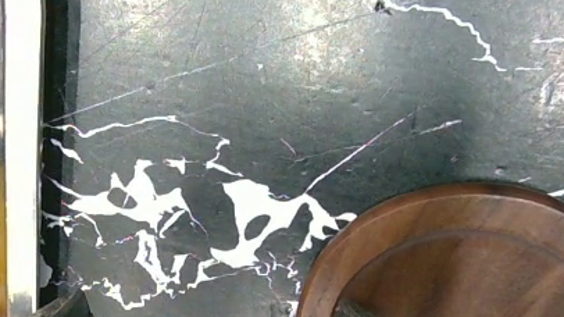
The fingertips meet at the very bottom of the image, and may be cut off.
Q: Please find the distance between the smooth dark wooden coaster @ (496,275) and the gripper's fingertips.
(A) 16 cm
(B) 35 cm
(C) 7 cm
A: (C) 7 cm
